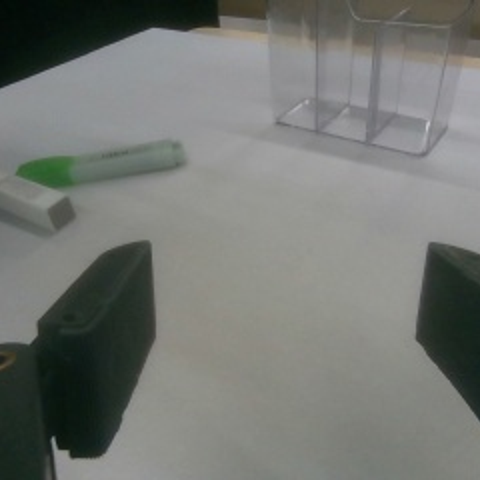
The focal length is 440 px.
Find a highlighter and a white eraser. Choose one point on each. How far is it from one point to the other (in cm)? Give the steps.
Highlighter: at (159, 155), depth ~ 31.4 cm
White eraser: at (35, 203), depth ~ 26.5 cm
Offset in the image plane ~ 7.7 cm
Depth offset = 31.4 - 26.5 = 4.9 cm
Total distance = sqrt(offset in the image plane**2 + depth offset**2) = sqrt(7.7**2 + 4.9**2) = 9.1 cm
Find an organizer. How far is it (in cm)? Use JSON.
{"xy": [365, 55], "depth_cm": 28.2}
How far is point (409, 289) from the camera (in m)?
0.213
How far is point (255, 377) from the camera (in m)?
0.184
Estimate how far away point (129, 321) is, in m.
0.083
